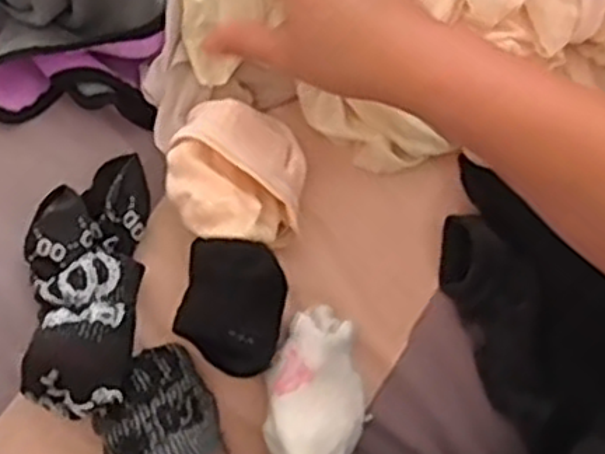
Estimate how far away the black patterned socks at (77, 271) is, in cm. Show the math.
Edges: (108, 161), (77, 419)
Actual size ≈ 15.2 cm
Size in the image = √((108 - 77)² + (419 - 161)²) = 260 px
Focal length ≈ 870 px
Distance = focal length · actual size / size in the image = 870 · 15.2 / 260 = 50.9 cm
